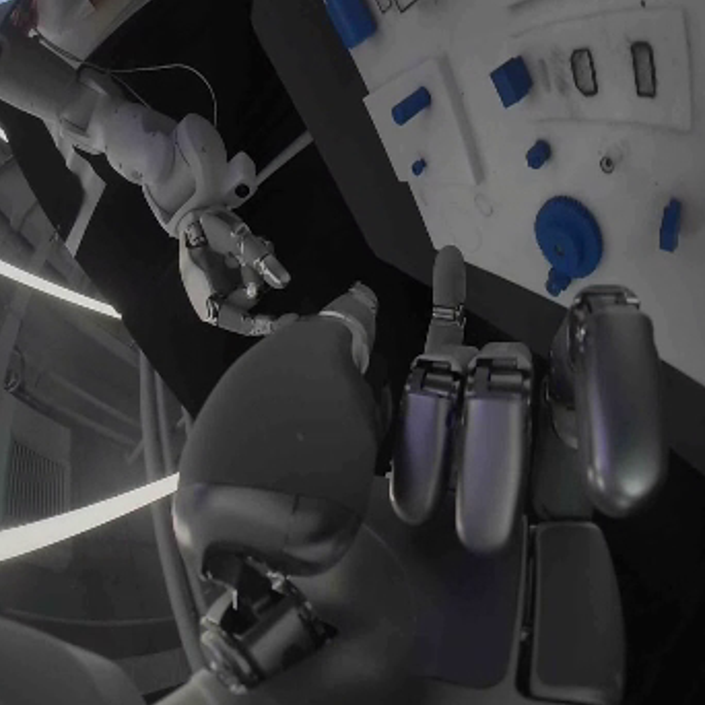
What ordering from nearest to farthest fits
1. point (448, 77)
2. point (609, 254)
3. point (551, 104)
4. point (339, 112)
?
point (551, 104)
point (609, 254)
point (448, 77)
point (339, 112)

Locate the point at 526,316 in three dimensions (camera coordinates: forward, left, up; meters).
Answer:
(0.305, -0.219, 0.033)

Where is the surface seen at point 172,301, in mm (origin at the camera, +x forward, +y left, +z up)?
(1091, 806, 161)

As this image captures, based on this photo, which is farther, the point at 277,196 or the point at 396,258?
the point at 277,196

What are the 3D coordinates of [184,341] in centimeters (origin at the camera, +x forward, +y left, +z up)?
(115.3, 77.0, 2.7)

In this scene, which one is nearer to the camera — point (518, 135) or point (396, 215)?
point (518, 135)

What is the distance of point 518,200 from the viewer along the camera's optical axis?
0.205 meters

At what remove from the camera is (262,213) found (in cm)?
111.0

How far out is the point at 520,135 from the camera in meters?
0.160

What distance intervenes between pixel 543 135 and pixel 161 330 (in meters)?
1.399

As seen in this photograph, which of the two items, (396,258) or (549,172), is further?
(396,258)

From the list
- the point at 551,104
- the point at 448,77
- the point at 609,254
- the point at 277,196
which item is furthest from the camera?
the point at 277,196

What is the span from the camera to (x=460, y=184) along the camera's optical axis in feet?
0.862

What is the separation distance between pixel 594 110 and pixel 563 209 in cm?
7.1

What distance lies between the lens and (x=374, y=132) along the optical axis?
0.354m

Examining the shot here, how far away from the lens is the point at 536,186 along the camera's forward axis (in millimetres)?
177

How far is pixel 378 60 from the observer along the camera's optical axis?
234 millimetres

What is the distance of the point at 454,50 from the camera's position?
15.6cm

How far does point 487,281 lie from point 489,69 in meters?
0.231

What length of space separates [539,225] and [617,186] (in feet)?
0.244

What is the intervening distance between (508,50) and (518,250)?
6.49 inches

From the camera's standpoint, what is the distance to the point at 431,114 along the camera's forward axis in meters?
0.212

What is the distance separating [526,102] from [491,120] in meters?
0.046
